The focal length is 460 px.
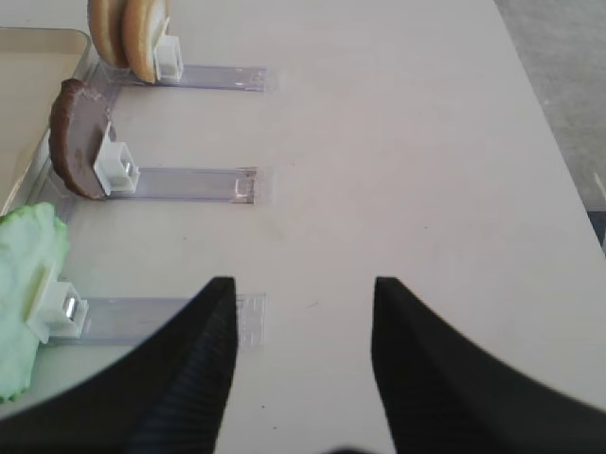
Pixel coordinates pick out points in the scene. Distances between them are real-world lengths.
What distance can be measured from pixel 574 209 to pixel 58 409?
0.315 m

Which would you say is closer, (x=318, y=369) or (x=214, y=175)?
(x=318, y=369)

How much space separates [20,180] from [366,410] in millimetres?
222

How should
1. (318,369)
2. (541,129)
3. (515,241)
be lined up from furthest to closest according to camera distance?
(541,129)
(515,241)
(318,369)

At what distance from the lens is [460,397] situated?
0.217 feet

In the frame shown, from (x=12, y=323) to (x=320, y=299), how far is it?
0.463ft

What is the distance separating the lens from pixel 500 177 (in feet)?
1.025

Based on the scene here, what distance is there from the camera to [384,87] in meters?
0.363

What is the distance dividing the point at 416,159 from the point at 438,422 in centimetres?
26.0

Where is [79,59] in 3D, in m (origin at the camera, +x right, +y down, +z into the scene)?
(-0.174, -0.118, 0.359)

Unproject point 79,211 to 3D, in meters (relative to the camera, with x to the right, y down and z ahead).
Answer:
(-0.134, -0.001, 0.274)

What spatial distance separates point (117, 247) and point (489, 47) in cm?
34.4

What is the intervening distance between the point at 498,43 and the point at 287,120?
8.54 inches

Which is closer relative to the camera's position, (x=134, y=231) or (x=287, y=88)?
(x=134, y=231)

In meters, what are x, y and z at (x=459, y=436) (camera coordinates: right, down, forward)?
(0.021, 0.031, 0.064)

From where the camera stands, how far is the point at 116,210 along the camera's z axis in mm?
276

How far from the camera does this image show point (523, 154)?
0.328 m

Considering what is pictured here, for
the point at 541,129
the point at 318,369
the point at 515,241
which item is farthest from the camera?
the point at 541,129

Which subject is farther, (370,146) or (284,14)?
(284,14)

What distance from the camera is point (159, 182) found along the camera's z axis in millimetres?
291

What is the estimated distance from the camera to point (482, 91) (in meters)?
0.369

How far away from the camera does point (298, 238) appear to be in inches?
10.71

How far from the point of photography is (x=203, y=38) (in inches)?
15.16
